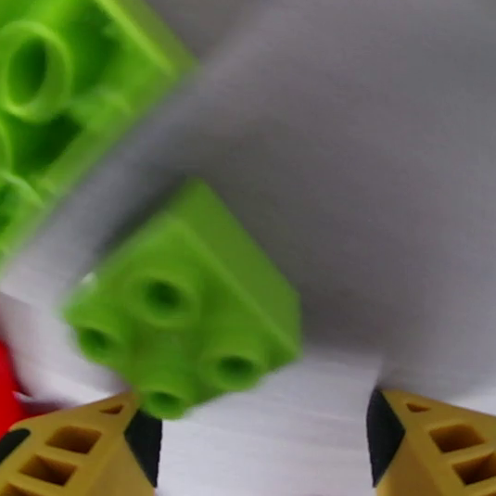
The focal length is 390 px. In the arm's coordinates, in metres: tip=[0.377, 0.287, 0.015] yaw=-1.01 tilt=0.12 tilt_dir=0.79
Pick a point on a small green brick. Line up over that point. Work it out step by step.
Small green brick: at (190, 313)
Going straight down, the gripper lands at: (279, 406)
Error right in the image ≈ -0.012 m
Error up in the image ≈ 0.047 m
Image right, in the arm's axes = (cos(yaw), sin(yaw)) = (cos(-1.01), sin(-1.01)) = (0.532, -0.847)
Image up, in the arm's axes = (-sin(yaw), cos(yaw)) = (0.847, 0.532)
Move = error right * image right + error up * image up = -0.012 * (0.532, -0.847) + 0.047 * (0.847, 0.532) = (0.033, 0.035) m
New position = tip + move = (0.377, 0.287) + (0.033, 0.035) = (0.410, 0.322) m
Length of the move = sqrt(0.033^2 + 0.035^2) = 0.048 m
Lined up before moving (within 0.02 m)? 0.048 >= 0.02, so no
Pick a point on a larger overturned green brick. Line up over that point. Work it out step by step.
Larger overturned green brick: at (14, 137)
Going straight down, the gripper lands at: (279, 406)
Error right in the image ≈ -0.037 m
Error up in the image ≈ 0.073 m
Image right, in the arm's axes = (cos(yaw), sin(yaw)) = (cos(-1.01), sin(-1.01)) = (0.532, -0.847)
Image up, in the arm's axes = (-sin(yaw), cos(yaw)) = (0.847, 0.532)
Move = error right * image right + error up * image up = -0.037 * (0.532, -0.847) + 0.073 * (0.847, 0.532) = (0.042, 0.070) m
New position = tip + move = (0.377, 0.287) + (0.042, 0.070) = (0.419, 0.357) m
Length of the move = sqrt(0.042^2 + 0.070^2) = 0.082 m
Lined up before moving (within 0.02 m)? 0.082 >= 0.02, so no
